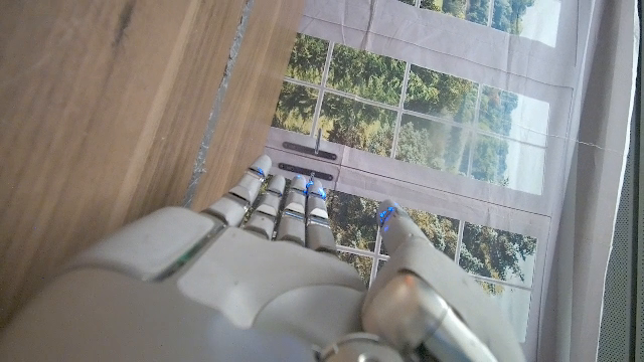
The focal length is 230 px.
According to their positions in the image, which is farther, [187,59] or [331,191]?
[331,191]

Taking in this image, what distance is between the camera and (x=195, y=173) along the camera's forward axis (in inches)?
8.94

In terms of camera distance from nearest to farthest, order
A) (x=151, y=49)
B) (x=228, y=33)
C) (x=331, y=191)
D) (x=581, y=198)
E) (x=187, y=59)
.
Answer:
(x=151, y=49)
(x=187, y=59)
(x=228, y=33)
(x=331, y=191)
(x=581, y=198)

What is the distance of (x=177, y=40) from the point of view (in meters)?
0.156

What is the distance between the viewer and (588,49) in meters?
0.615

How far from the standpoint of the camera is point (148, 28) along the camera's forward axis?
0.428 feet

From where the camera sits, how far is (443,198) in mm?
543

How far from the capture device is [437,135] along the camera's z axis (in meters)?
0.555

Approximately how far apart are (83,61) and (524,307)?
2.624ft

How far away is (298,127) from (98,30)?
0.422 metres

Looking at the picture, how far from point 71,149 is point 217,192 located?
0.194 metres

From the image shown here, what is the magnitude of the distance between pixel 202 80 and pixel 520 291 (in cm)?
74.6

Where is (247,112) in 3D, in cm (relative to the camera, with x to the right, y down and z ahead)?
(-11.6, -10.4, 33.0)

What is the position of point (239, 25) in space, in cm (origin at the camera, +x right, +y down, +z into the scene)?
(-9.3, -16.3, 24.3)

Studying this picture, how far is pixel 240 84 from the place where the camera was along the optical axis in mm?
285

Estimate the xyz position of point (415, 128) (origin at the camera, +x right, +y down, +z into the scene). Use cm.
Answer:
(21.8, -13.8, 55.1)

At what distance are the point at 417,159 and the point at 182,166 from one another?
0.492 metres

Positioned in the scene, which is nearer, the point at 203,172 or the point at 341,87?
the point at 203,172

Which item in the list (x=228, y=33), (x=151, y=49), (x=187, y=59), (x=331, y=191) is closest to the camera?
(x=151, y=49)

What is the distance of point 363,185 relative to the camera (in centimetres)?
52.3

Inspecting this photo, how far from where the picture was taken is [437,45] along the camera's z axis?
1.892ft

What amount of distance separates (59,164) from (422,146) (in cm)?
57.7

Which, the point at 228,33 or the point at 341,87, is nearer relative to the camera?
the point at 228,33
